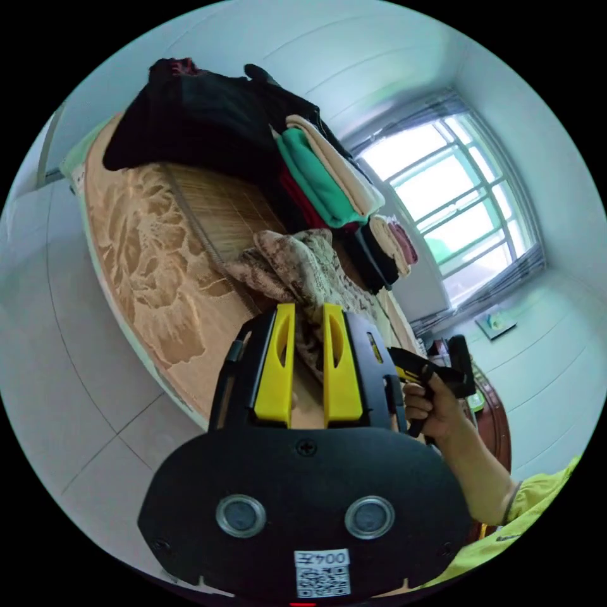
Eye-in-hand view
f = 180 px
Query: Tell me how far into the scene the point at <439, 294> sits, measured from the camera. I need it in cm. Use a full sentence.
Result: The point at <439, 294> is at a depth of 223.4 centimeters.
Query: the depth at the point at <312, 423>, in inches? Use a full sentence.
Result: The point at <312, 423> sits 8.6 inches from the camera.
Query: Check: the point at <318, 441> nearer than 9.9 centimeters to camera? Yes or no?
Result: yes
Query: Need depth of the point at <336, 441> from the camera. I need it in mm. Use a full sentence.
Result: The point at <336, 441> has a depth from the camera of 47 millimeters.
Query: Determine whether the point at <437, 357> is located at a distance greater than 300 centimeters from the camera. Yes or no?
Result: no
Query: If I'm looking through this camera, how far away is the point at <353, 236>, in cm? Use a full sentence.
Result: The point at <353, 236> appears at a camera distance of 77.2 centimeters.
